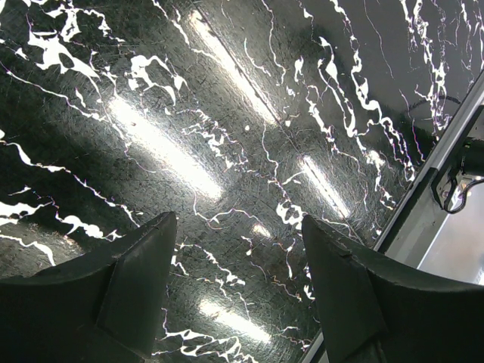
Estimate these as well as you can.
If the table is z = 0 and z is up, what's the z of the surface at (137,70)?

Its height is 0.0 centimeters.

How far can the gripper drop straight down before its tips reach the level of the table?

The tips are 10.9 centimeters up.

